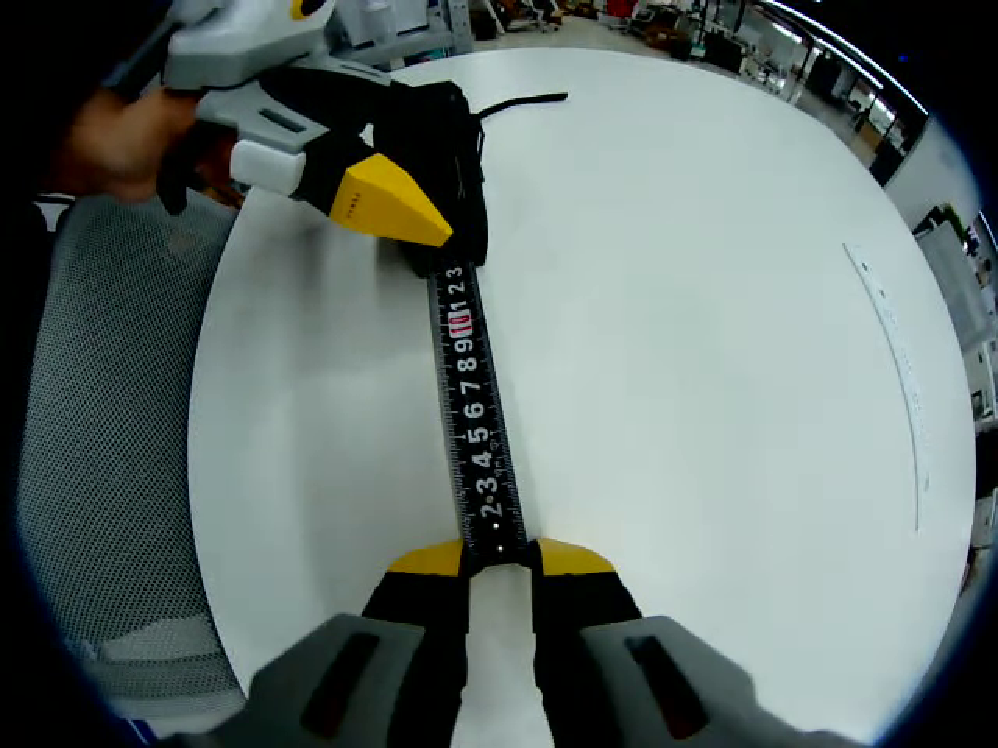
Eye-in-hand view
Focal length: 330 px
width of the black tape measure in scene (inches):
0.9
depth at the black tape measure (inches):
4.6
